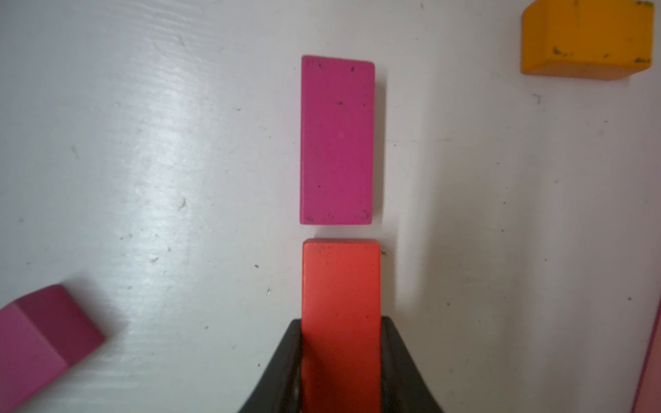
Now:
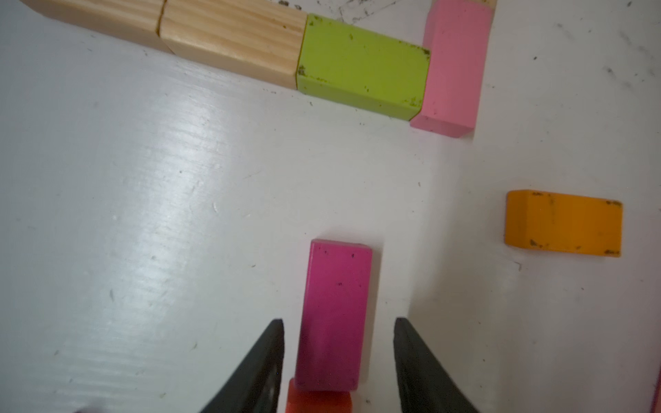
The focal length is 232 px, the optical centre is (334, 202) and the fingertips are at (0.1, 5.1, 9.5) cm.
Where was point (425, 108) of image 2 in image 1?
out of view
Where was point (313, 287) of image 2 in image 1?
[309, 107]
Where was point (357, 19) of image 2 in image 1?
out of view
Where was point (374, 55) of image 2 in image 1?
out of view
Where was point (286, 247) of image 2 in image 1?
[274, 83]
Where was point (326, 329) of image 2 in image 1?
[329, 156]
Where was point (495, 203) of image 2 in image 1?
[510, 25]
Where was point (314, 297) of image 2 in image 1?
[312, 119]
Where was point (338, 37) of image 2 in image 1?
out of view
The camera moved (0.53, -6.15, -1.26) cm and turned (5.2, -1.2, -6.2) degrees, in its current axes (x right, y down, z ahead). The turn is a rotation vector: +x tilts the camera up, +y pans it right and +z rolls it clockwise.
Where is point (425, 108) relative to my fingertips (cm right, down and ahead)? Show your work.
In image 1: out of view, so can't triangulate
Estimated depth ≈ 11.4 cm
Right of the camera ≈ 4.5 cm
Down from the camera ≈ -4.3 cm
From the fingertips = (right, down, depth) − fingertips = (4.5, -4.3, 11.4) − (0.1, 5.1, 9.5) = (4.4, -9.4, 1.9) cm
Between the fingers? no
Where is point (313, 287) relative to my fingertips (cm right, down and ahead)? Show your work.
In image 1: (309, 107)
Lens distortion: small
Corrected for the turn = (309, 107) rotated by (-5.2, 1.2, 6.2) degrees = (324, 129)
Disparity in y = 129 − 287 = -158 px
Pixels from centre = 129 − 202 = -73 px
Depth = (focal length × move down − pixels from centre × move ahead) ÷ disparity = (232 × (-6.15) − (-73) × (-1.26)) ÷ (-158) = (-1426.8 − 91.98) ÷ (-158) = -1518.78 ÷ (-158) = 9.6 cm
Right of the camera ≈ -0.9 cm
Down from the camera ≈ 3.3 cm
From the fingertips = (right, down, depth) − fingertips = (-0.9, 3.3, 9.6) − (0.1, 5.1, 9.5) = (-1.0, -1.8, 0.1) cm
Between the fingers? maybe
